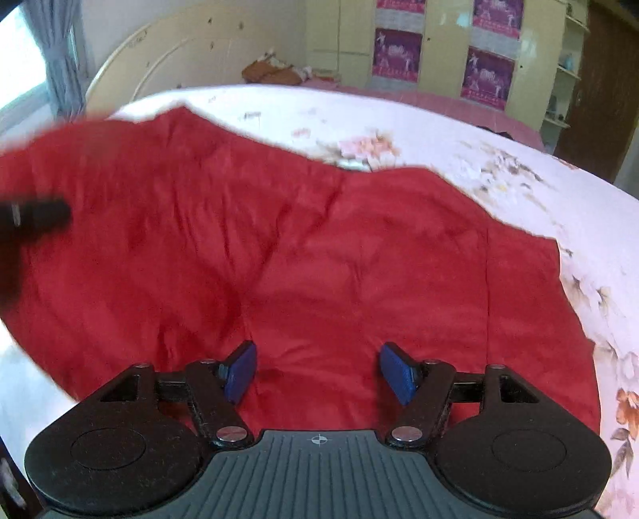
Prompt: Which has the larger distance to the camera, the point at <174, 68> or the floral bed at <559, 208>?
Response: the point at <174, 68>

Prompt: Estimate the true distance between the floral bed at <559, 208> and the point at <312, 68>. Use centimetres. A rough figure will do. Write numbers in words.
Response: two hundred forty-one centimetres

Prompt: As seen in the photo, which lies farther from the camera: the point at <426, 70> or the point at <312, 68>?
Response: the point at <312, 68>

Prompt: In terms of distance to the camera, which is greater: the point at <328, 34> or the point at <542, 96>?
Response: the point at <328, 34>

Prompt: Could you estimate how far the point at <415, 411> is from the camera (centimetres)? A rough figure will do. Write numbers in words.
Response: seven centimetres

Prompt: Estimate the distance between the camera and the point at <400, 32>. Use centimetres. A rough figure will do. Write numbers in words.
Response: one hundred sixty-five centimetres

